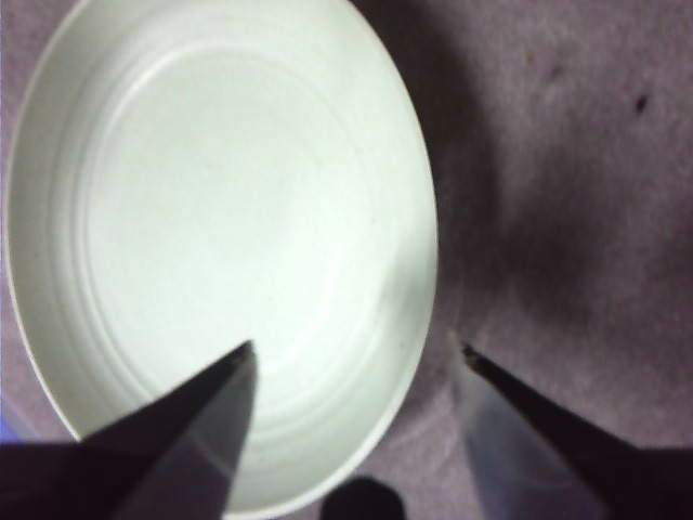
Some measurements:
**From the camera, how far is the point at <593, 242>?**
Approximately 5.5 inches.

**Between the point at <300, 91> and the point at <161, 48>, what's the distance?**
Looks like 2.6 inches.

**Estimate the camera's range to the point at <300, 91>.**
Looks like 6.6 inches.

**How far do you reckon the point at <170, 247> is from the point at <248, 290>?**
About 1.7 inches, straight-line.

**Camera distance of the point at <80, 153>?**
8.5 inches from the camera.

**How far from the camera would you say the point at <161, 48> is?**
7.6 inches.

